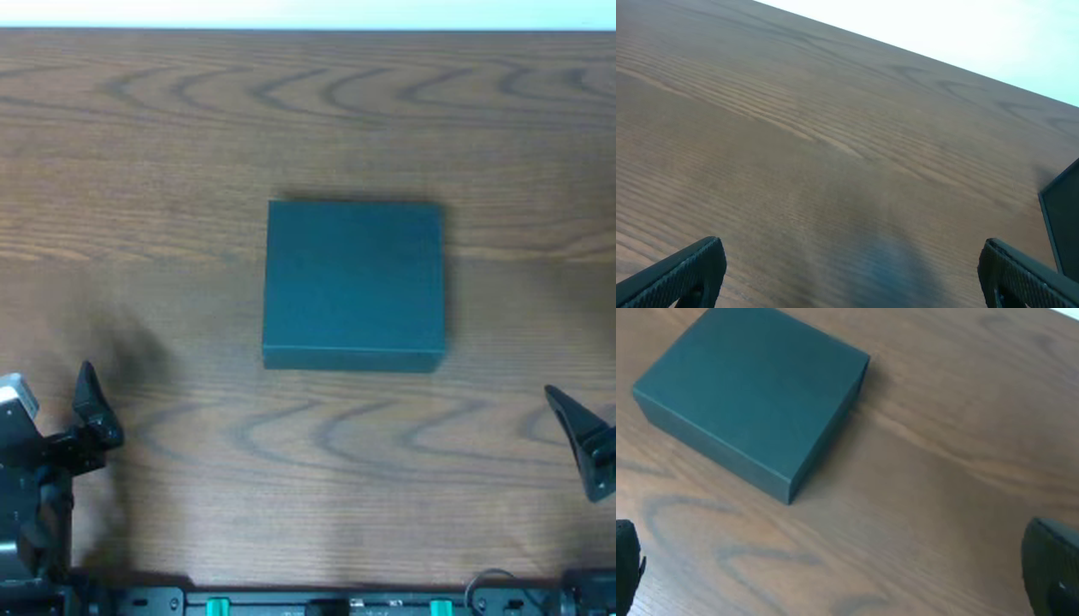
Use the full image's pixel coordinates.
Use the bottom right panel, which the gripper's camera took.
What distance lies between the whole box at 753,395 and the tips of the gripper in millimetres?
344 millimeters away.
